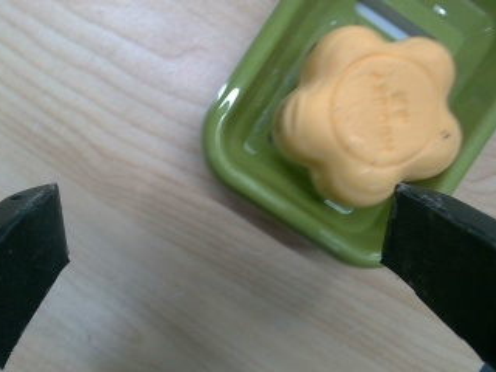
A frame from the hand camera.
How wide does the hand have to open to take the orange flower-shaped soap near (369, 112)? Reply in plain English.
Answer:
Just about 0.063 meters.
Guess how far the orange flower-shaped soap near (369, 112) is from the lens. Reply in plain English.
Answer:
The depth is 0.112 meters.
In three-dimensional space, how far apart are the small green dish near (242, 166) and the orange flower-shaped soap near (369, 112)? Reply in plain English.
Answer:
It's about 0.046 meters.
